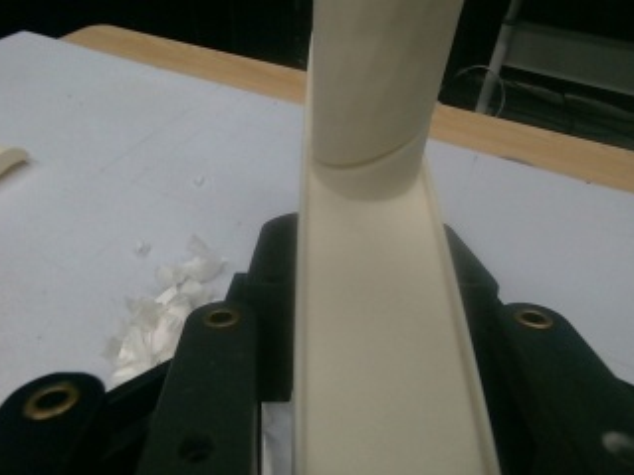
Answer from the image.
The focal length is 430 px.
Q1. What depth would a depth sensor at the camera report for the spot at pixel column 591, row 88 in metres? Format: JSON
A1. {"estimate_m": 1.49}

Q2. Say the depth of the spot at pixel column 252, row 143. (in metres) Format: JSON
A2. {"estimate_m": 0.34}

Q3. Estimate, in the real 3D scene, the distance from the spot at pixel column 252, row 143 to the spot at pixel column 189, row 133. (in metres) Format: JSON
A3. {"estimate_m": 0.05}

